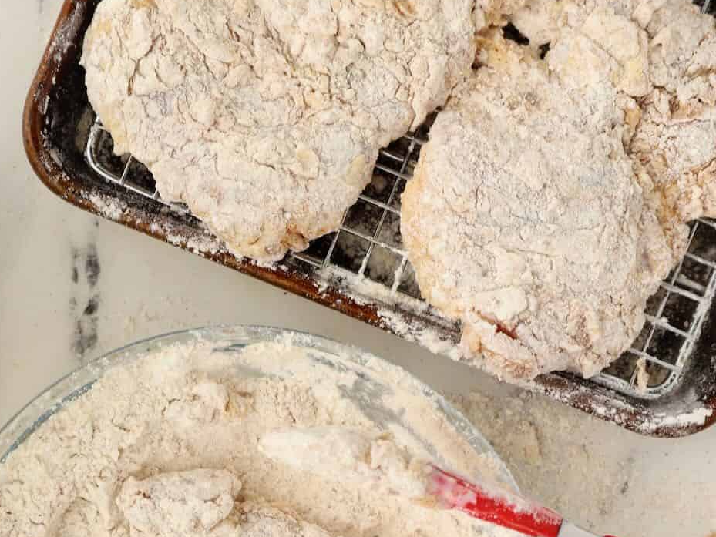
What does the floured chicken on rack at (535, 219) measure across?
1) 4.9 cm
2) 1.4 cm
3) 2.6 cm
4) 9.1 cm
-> 4
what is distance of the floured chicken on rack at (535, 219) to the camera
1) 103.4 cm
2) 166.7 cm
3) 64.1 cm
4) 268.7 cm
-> 3
